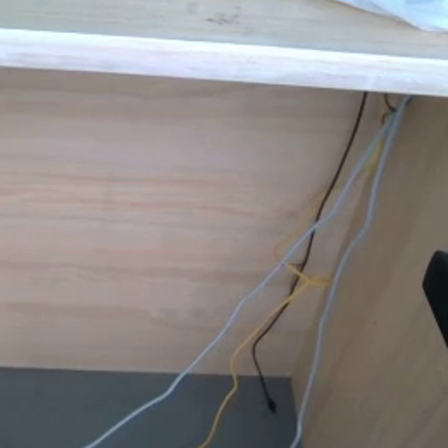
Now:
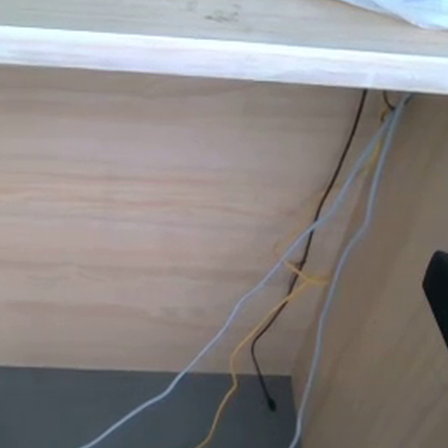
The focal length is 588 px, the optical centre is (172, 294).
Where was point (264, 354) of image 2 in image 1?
[265, 355]
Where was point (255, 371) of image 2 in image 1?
[256, 372]
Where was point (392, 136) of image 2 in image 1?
[392, 138]
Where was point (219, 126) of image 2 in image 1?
[220, 127]
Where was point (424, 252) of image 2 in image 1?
[424, 252]
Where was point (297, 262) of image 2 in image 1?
[298, 264]
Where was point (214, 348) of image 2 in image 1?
[214, 350]
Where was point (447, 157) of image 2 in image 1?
out of view
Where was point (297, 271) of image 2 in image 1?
[298, 272]
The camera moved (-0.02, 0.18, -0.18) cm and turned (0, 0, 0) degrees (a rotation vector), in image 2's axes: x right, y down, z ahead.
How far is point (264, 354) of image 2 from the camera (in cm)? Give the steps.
Same point in image 1: (265, 355)
Lens distortion: small
With the camera's turn undone = (265, 355) rotated by (0, 0, 0) degrees = (265, 355)
Parallax in x = 265 - 264 = 1 px, too small to triangulate
Depth by eye ≈ 122.7 cm
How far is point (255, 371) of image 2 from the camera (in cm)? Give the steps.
Same point in image 1: (256, 372)
Lens distortion: small
With the camera's turn undone = (256, 372) rotated by (0, 0, 0) degrees = (256, 372)
Parallax in x = 256 - 255 = 1 px, too small to triangulate
Depth by eye ≈ 127.6 cm
